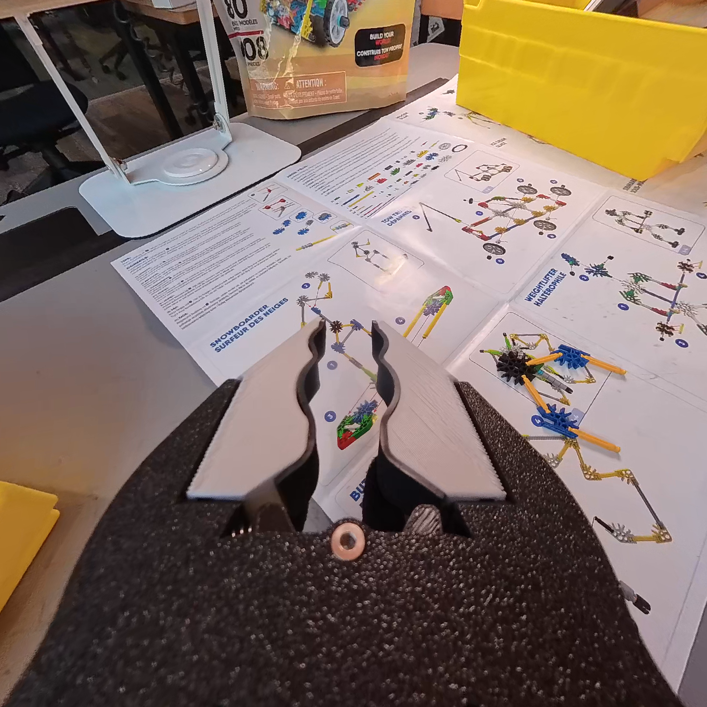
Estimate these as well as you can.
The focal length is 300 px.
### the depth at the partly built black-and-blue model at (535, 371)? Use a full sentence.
Relative to the camera, the partly built black-and-blue model at (535, 371) sits at a depth of 186 mm.

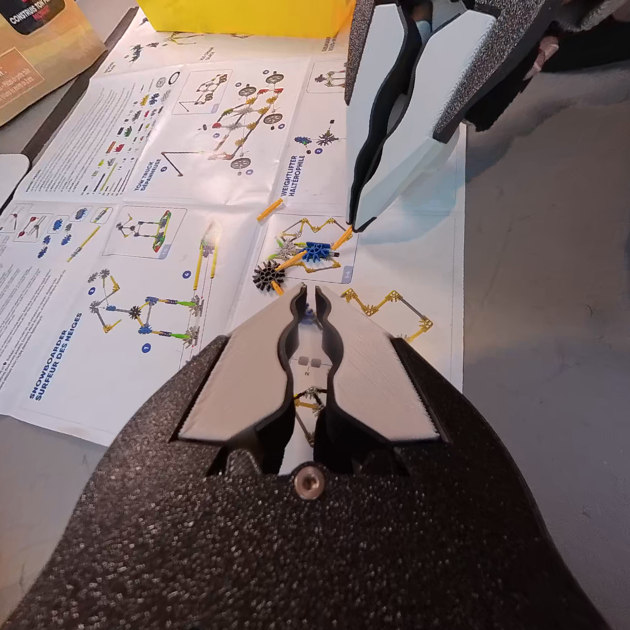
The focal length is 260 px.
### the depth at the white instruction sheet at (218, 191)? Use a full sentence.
Relative to the camera, the white instruction sheet at (218, 191) sits at a depth of 228 mm.

